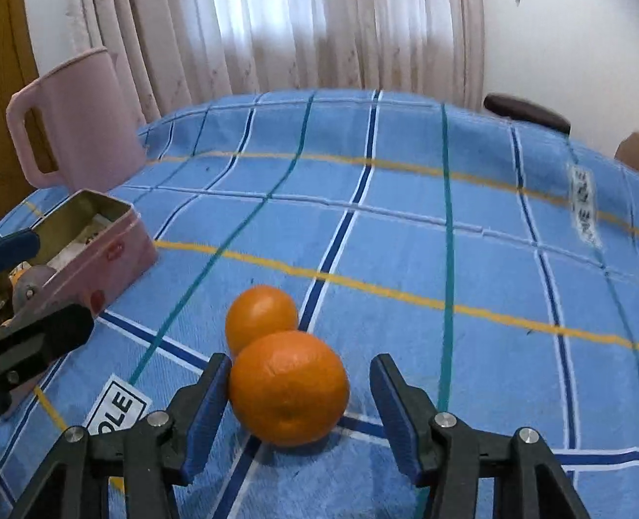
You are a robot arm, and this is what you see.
nearest to cam (the spot at pixel (465, 253)|the spot at pixel (463, 371)) = spot at pixel (463, 371)
camera range to the spot at pixel (94, 204) (m) = 0.260
point-to-point distance the spot at pixel (491, 251)–the spot at pixel (129, 61) (m) = 1.053
dist the spot at pixel (463, 371) to the spot at pixel (94, 204) (m) = 0.363
depth separation the spot at pixel (518, 368) to the spot at pixel (162, 99) (m) = 0.700
the spot at pixel (491, 251) camera range (m) = 0.191
